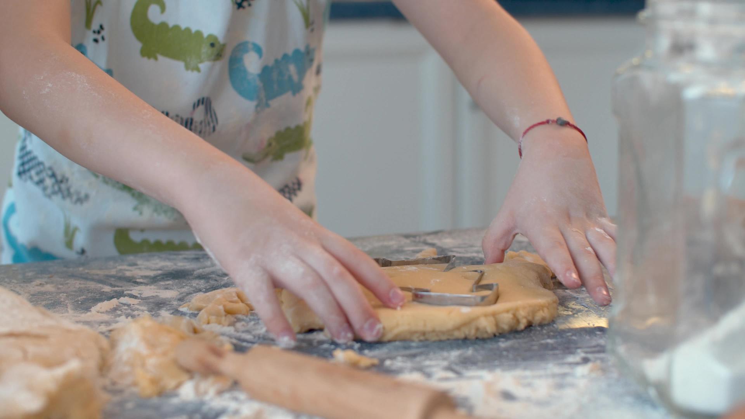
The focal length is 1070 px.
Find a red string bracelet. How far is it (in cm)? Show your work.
Location: (548, 122)
Opposite edges: (517, 142), (579, 127)
Apparent size = sqrt((579 - 517)^2 + (142 - 127)^2) = 64 px
Physical size ≈ 4.9 cm
Depth = focal length * physical size / apparent size = 1070 * 4.9 / 64 = 81.9 cm
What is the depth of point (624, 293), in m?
0.579
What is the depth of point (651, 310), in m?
0.560
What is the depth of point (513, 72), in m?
0.889
